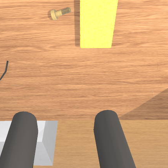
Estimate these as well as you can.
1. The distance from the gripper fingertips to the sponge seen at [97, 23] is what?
28.8 centimeters
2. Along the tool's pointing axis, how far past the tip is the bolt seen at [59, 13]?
29.7 centimeters
